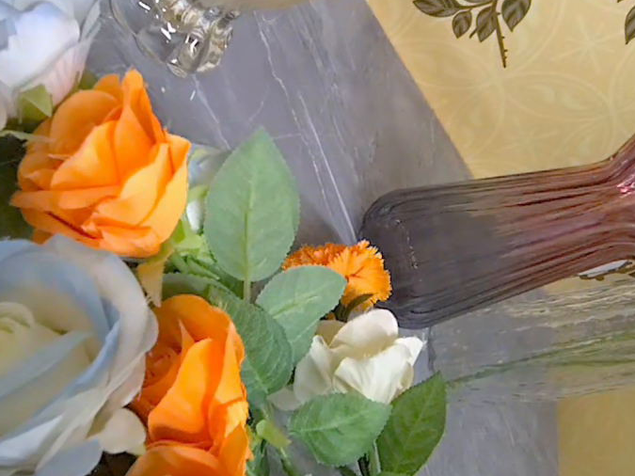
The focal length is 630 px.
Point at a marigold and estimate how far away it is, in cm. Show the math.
Pixel: (365, 255)
Opposite edges: (310, 246), (390, 294)
Size in the image = √((390 − 310)² + (294 − 246)²) = 93 px
Actual size ≈ 5.9 cm
Depth = focal length × actual size / size in the image = 630 × 5.9 / 93 = 40.0 cm
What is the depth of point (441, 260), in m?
0.457
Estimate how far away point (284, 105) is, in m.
0.442
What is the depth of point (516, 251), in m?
0.431
